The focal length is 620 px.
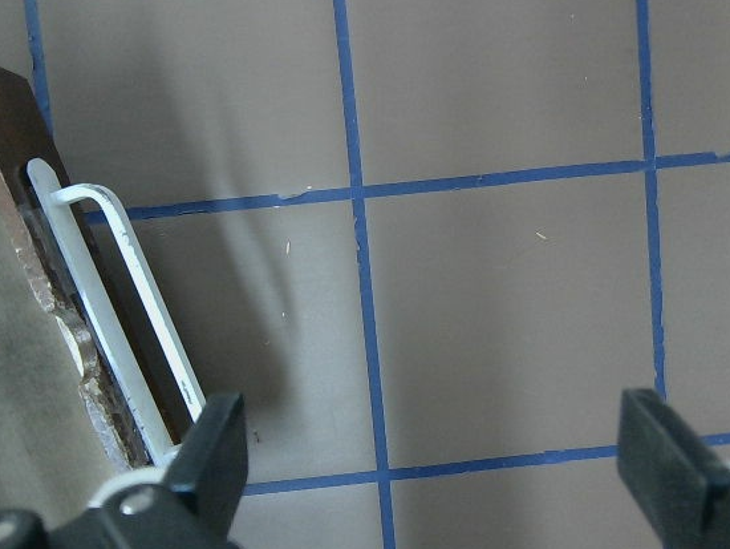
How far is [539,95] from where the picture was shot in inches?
18.96

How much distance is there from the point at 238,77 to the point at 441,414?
12.39 inches

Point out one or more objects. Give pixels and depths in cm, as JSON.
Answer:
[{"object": "handle", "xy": [154, 302], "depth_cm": 34.9}]

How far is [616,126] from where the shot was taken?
0.484 meters

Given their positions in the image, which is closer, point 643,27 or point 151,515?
point 151,515

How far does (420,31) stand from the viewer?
47.6 cm

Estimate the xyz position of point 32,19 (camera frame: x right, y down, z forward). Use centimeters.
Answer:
(-25.4, -19.5, 47.7)

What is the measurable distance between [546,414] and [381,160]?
249mm

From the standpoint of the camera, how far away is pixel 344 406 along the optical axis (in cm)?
51.5

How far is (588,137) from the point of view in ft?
1.593

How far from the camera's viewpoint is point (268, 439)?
0.518m

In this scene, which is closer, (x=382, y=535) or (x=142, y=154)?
(x=142, y=154)

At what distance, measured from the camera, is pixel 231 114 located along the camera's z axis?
48.6 cm

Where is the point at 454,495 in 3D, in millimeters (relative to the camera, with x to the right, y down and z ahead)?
(75, 185, 524)

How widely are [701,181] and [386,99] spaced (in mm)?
262

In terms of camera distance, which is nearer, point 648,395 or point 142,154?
point 648,395

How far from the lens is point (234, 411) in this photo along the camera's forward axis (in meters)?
0.139

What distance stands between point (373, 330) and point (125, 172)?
9.15 inches
